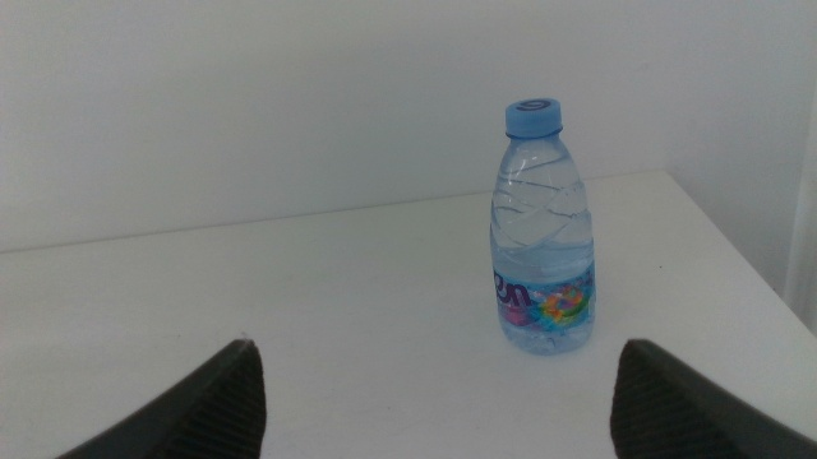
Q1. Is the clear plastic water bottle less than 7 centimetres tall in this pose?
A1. no

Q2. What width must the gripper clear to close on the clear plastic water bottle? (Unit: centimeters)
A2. Edge to edge, the clear plastic water bottle spans 5.7 centimetres.

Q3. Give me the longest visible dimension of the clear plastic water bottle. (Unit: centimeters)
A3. The estimate for the length of the clear plastic water bottle is 16.0 centimetres.

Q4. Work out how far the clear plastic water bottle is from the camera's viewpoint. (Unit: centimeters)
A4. Seen from the camera, the clear plastic water bottle lies at a depth of 33.4 centimetres.

